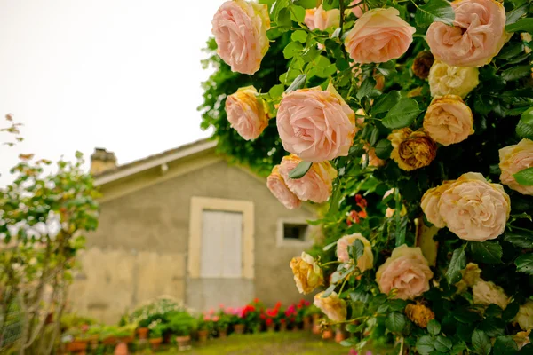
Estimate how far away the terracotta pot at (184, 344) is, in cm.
578.9
